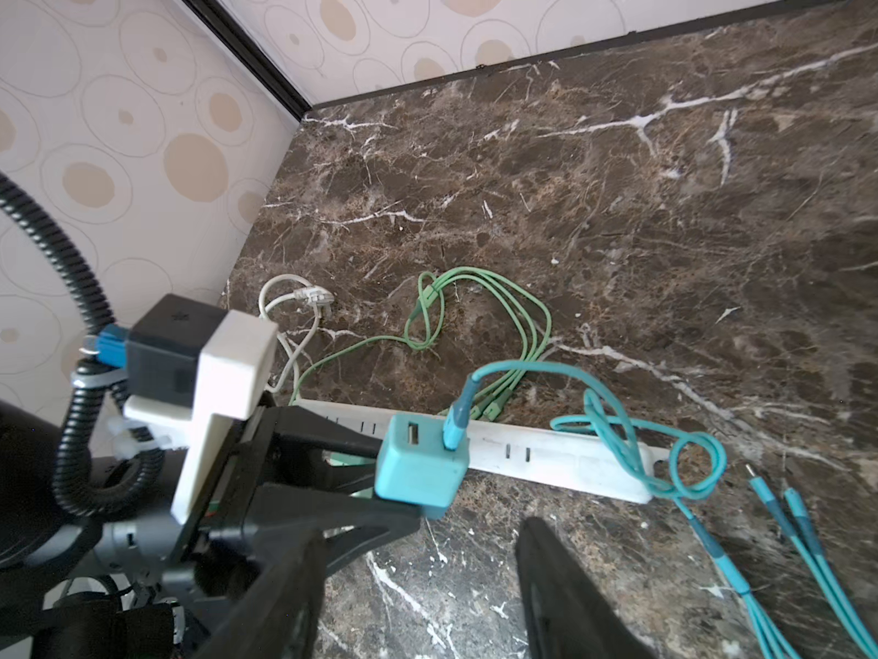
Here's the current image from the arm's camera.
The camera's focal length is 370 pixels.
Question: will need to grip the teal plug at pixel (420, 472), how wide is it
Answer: roughly 1.6 in

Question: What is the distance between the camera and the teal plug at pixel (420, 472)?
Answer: roughly 6.9 in

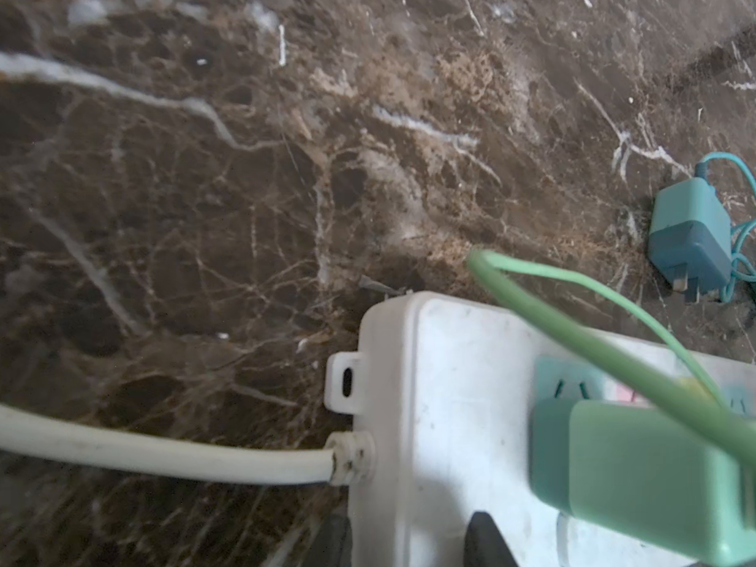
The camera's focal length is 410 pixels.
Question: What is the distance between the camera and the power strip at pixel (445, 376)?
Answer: roughly 4.0 in

